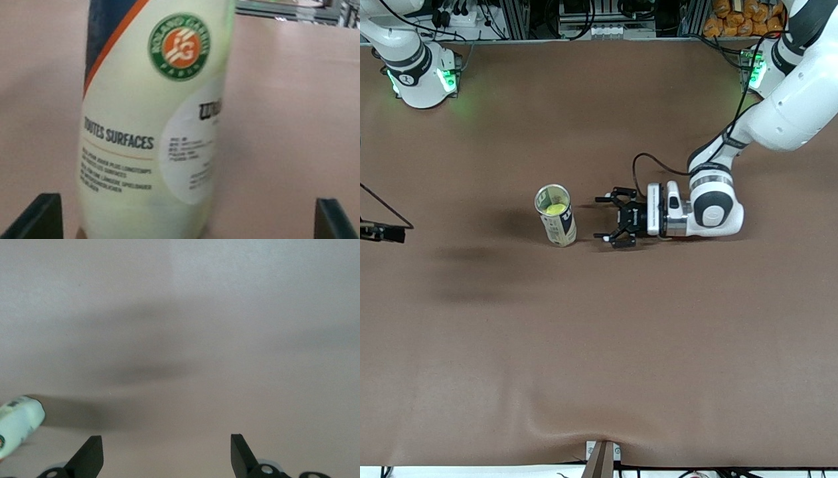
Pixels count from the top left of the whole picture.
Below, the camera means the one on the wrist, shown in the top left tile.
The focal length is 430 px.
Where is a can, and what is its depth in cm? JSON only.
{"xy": [159, 38], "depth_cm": 18.4}
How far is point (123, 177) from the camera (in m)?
0.201
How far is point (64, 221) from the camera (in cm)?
25.0
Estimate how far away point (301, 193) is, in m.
0.315
